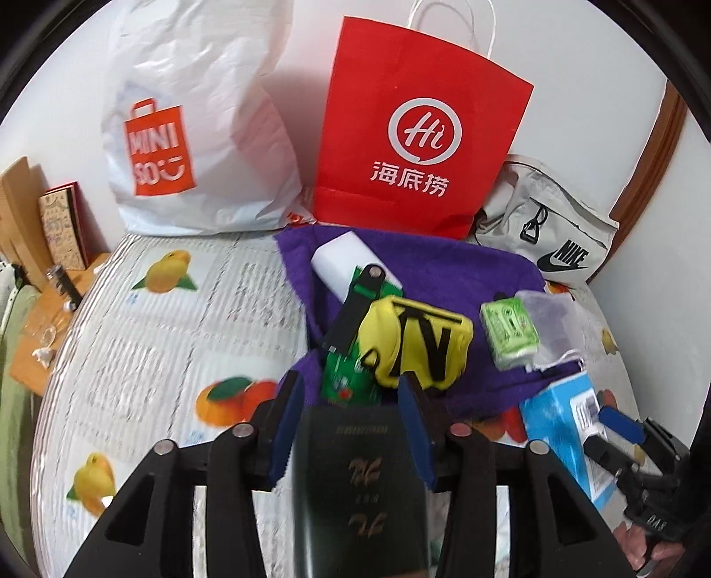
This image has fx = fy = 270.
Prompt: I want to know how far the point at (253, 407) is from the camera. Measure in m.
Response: 0.200

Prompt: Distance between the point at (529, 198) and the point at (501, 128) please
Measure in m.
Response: 0.137

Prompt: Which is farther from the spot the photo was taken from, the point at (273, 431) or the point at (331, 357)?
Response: point at (331, 357)

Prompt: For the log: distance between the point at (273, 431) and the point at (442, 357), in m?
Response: 0.186

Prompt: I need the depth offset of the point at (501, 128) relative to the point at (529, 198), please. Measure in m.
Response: -0.090

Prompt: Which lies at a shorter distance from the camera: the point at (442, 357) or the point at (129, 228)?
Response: point at (442, 357)

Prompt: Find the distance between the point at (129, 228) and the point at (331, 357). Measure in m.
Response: 0.321

